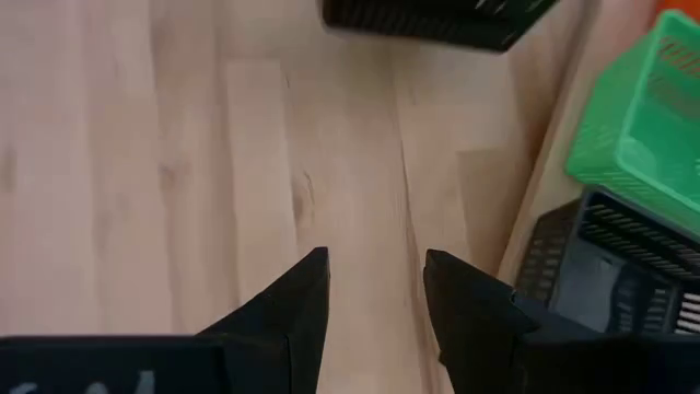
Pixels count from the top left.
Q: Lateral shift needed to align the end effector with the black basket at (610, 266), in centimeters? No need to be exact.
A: 19 centimeters to the right
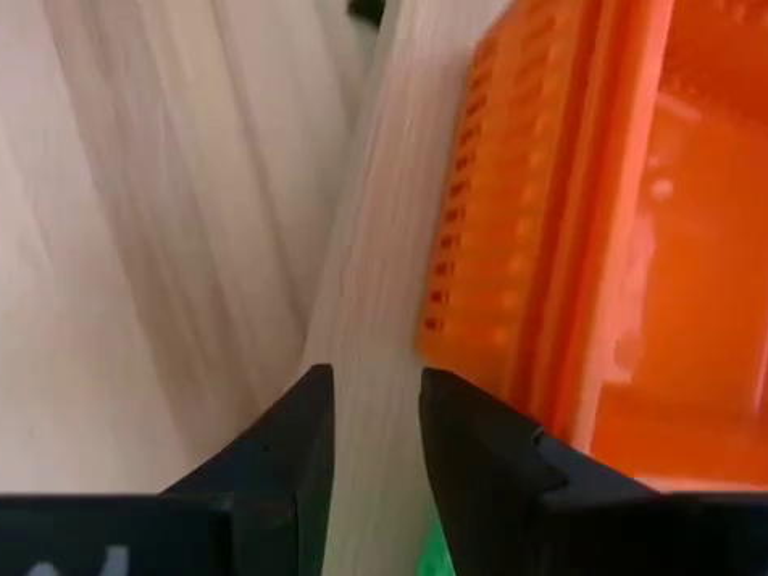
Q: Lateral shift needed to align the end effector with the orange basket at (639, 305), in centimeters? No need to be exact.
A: 9 centimeters to the right
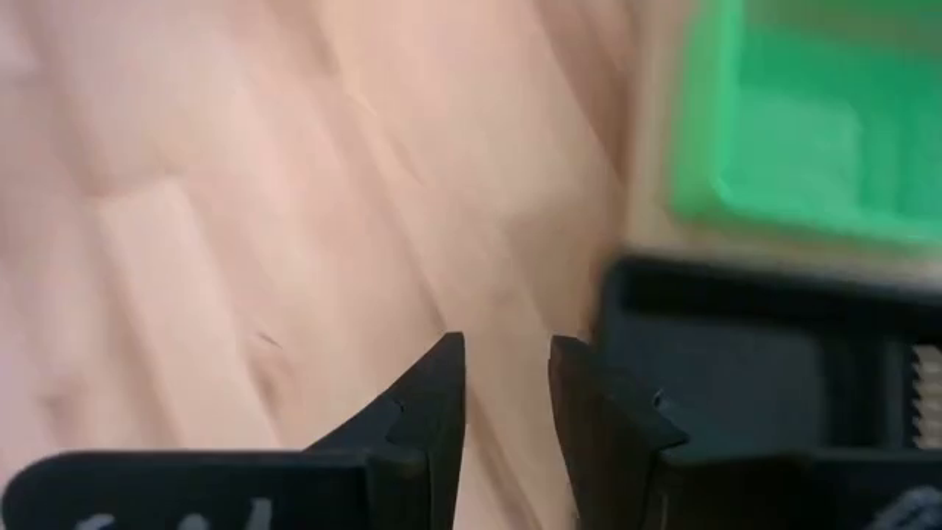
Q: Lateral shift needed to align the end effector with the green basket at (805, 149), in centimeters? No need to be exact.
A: 16 centimeters to the right
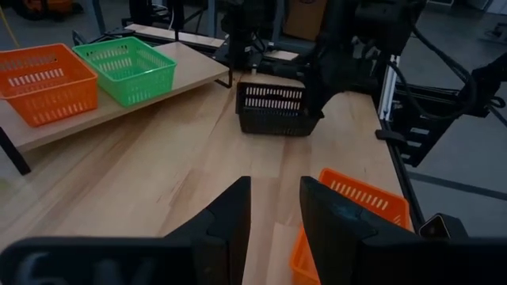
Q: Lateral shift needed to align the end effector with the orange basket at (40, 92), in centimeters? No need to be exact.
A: 29 centimeters to the left
